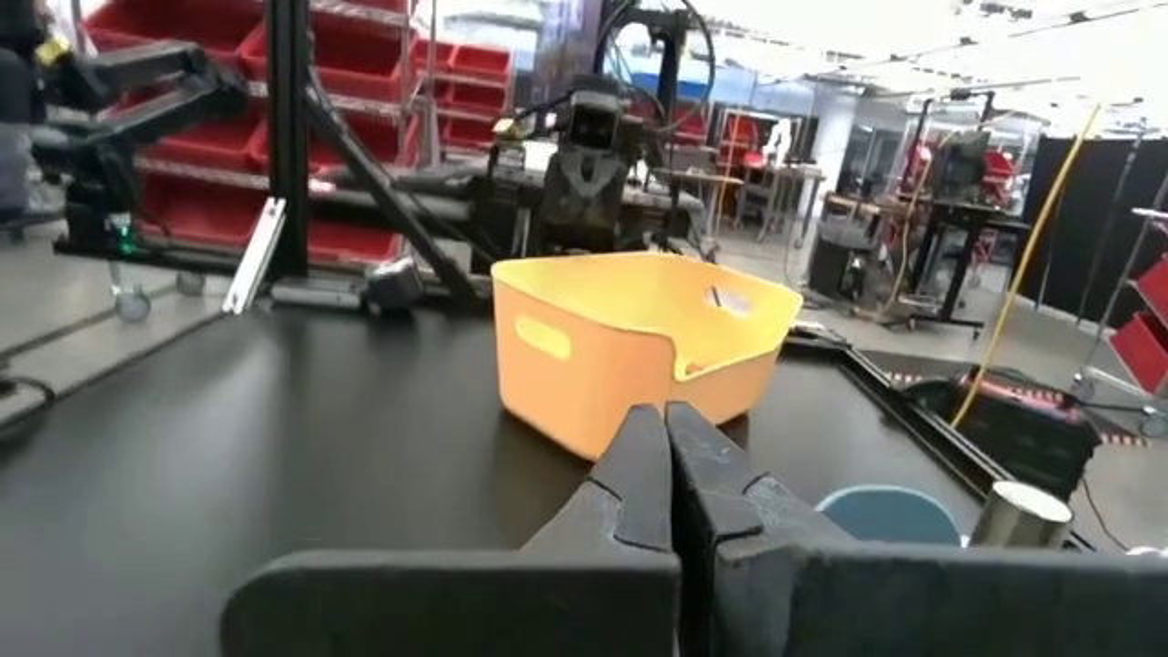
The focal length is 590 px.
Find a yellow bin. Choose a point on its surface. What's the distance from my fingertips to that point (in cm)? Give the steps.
Where the fingertips would meet: pixel (643, 431), depth: about 10.9 cm
Yellow bin: pixel (630, 329), depth: about 40.2 cm
Forward = object depth - fingertip depth = 40.2 - 10.9 = 29.3 cm
Right of the fingertips: about 2.0 cm
Down from the fingertips: about -1.9 cm
Straight-line distance = sqrt(forward^2 + right^2 + down^2) = sqrt(29.3^2 + 2.0^2 + (-1.9)^2) = 29.4 cm
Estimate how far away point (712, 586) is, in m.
0.067
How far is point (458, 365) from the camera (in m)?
0.598
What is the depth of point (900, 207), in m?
3.837
